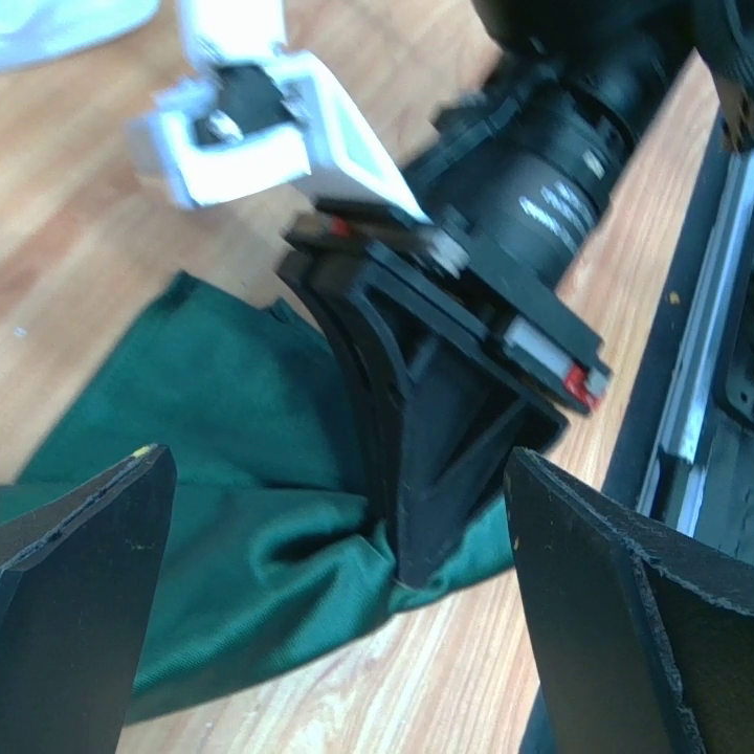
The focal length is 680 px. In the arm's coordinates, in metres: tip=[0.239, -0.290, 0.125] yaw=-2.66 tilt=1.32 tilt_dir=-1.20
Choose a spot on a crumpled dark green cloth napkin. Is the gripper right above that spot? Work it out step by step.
Crumpled dark green cloth napkin: pixel (214, 472)
Going straight down, the gripper lands at: (225, 548)
Error right in the picture ~ -0.004 m
Error up in the picture ~ 0.029 m
Picture right, in the arm's axes = (cos(yaw), sin(yaw)) = (cos(-2.66), sin(-2.66)) = (-0.886, -0.463)
Picture up, in the arm's axes = (-sin(yaw), cos(yaw)) = (0.463, -0.886)
Move = error right * picture right + error up * picture up = -0.004 * (-0.886, -0.463) + 0.029 * (0.463, -0.886) = (0.017, -0.024) m
New position = tip + move = (0.239, -0.290) + (0.017, -0.024) = (0.256, -0.314) m
Distance to move = sqrt(0.017**2 + (-0.024)**2) = 0.029 m
Lined up (within 0.02 m)? 0.029 >= 0.02, so no
